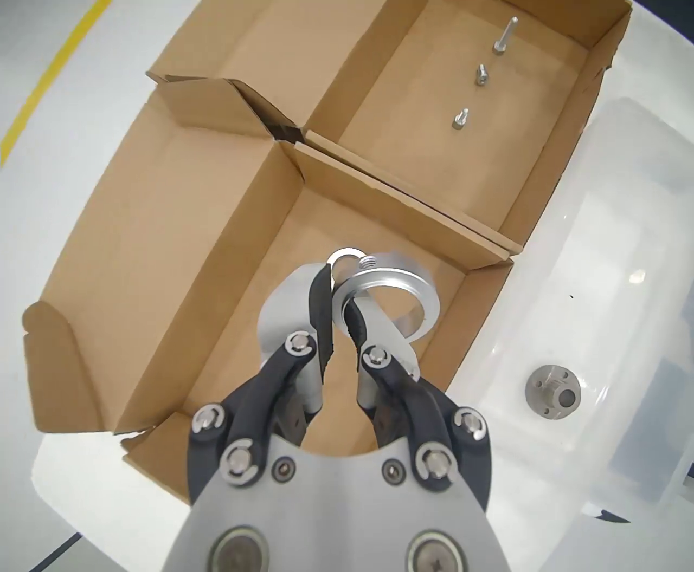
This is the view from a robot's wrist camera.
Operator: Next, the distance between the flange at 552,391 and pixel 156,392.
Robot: 15.2 inches
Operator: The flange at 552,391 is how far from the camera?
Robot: 9.6 inches
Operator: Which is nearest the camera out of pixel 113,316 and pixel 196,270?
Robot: pixel 196,270
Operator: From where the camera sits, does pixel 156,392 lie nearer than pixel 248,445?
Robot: no
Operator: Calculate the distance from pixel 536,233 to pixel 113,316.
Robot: 18.3 inches
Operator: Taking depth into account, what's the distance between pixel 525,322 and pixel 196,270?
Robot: 13.1 inches
